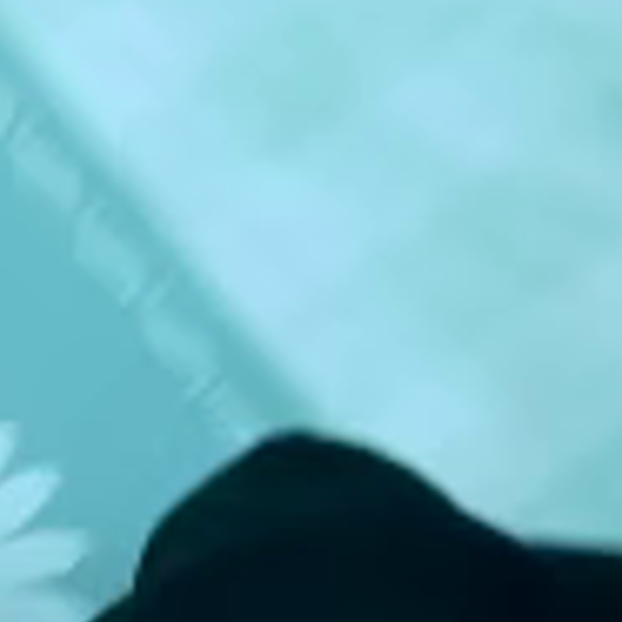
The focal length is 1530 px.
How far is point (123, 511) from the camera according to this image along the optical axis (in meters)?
0.41

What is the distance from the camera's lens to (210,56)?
1.507ft

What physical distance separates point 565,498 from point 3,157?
0.609 ft

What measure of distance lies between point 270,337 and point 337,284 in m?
0.02

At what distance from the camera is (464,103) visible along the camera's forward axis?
1.466ft

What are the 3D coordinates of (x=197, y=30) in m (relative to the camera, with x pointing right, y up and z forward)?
(-0.034, 0.082, 0.463)

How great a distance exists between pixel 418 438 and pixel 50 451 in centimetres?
10.0

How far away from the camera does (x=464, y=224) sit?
435 mm

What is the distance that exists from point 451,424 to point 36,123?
15.0 centimetres

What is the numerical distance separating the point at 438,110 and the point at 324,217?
4.4cm

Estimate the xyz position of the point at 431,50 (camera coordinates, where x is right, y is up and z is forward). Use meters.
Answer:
(0.033, 0.073, 0.453)

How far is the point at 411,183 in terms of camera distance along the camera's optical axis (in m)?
0.44

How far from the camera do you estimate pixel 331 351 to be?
426 millimetres

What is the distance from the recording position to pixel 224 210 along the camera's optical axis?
44.3cm

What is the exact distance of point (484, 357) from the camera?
16.61 inches

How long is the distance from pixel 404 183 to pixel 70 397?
11.1 cm

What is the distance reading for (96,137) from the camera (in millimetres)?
453

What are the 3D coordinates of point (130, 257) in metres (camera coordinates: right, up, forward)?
(-0.051, 0.015, 0.437)
